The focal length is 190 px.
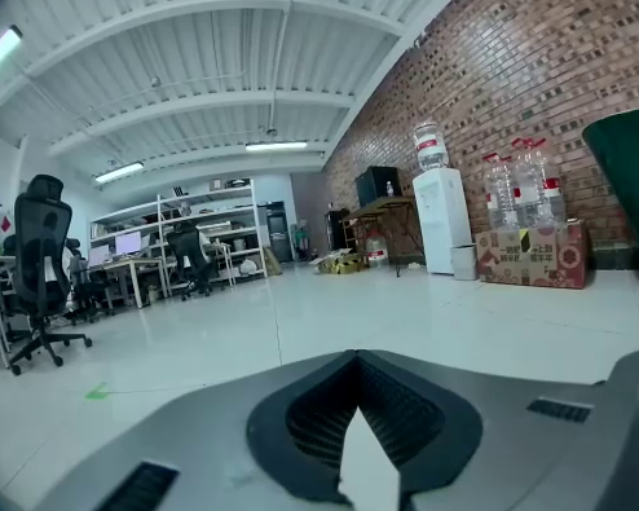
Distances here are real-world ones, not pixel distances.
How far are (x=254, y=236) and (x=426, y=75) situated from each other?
3.983 m

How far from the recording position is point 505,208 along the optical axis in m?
0.886

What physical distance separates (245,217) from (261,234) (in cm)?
100.3

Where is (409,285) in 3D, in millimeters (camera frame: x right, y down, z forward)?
(665, 227, 1350)

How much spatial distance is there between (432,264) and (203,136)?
4.394 m

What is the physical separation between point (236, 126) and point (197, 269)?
2731mm

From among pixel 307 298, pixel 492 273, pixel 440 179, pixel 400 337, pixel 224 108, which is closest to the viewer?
pixel 400 337

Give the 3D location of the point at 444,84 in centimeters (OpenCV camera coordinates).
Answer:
(108.3, -159.4, 120.9)

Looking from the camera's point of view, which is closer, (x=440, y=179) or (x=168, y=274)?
(x=440, y=179)

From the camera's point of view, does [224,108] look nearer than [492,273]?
No

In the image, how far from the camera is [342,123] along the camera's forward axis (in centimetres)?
341.1

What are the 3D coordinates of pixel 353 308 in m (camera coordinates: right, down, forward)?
(0.198, 0.315, 1.122)

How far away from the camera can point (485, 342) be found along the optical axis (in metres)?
0.436

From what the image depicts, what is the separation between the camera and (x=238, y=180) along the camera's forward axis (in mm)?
3856

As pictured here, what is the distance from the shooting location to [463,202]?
4.229ft

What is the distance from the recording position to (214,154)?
3830 millimetres

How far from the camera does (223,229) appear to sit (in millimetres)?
3841

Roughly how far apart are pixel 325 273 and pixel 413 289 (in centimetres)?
183.5

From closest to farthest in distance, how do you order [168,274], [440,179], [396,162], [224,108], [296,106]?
[440,179], [396,162], [224,108], [296,106], [168,274]

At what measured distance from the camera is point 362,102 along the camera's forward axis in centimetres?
256.6

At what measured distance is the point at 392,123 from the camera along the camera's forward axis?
2.059 m

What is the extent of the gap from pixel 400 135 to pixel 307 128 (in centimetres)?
255.9

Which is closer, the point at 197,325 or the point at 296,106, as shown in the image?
the point at 197,325
